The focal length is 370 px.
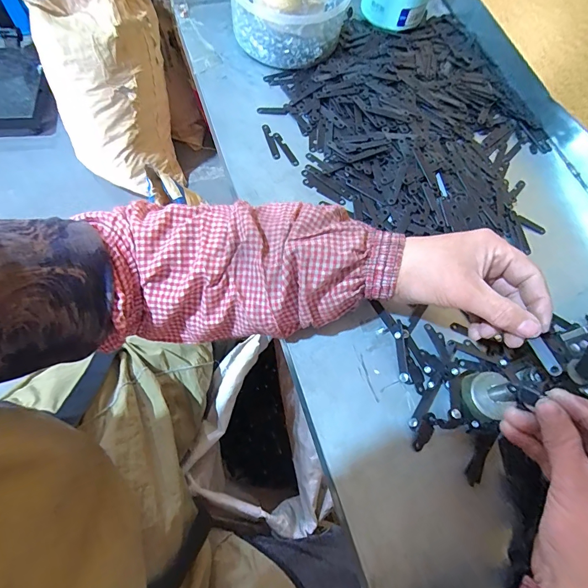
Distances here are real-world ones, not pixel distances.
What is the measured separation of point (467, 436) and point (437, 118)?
35.5 centimetres

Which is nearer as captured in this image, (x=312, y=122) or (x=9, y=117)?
(x=312, y=122)

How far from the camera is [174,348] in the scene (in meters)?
0.574

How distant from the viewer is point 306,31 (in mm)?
440

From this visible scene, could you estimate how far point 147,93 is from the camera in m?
1.095

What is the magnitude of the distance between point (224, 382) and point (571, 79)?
4.462ft

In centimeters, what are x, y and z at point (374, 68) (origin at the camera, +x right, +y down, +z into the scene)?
(10.0, -28.2, 45.7)

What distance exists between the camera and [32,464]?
0.222 meters

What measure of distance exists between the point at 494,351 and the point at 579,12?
1.327m

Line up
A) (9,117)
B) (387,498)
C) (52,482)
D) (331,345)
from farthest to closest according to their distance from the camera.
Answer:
(9,117) > (331,345) > (387,498) > (52,482)

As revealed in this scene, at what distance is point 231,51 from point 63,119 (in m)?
0.933

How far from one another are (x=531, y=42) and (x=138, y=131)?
1.303 meters

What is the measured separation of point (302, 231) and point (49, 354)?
0.645 feet

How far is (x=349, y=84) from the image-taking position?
443mm

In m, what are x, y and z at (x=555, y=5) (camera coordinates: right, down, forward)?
(0.804, -0.887, 1.125)

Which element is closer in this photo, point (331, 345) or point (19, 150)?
point (331, 345)

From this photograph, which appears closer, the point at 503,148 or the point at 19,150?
the point at 503,148

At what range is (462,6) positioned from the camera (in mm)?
534

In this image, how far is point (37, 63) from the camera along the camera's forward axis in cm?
142.5

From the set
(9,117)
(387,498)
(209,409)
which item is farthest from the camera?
(9,117)

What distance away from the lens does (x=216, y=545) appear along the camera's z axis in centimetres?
48.8

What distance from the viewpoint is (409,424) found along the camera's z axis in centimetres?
30.7

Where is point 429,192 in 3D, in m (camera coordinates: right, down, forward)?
(0.141, -0.106, 0.380)
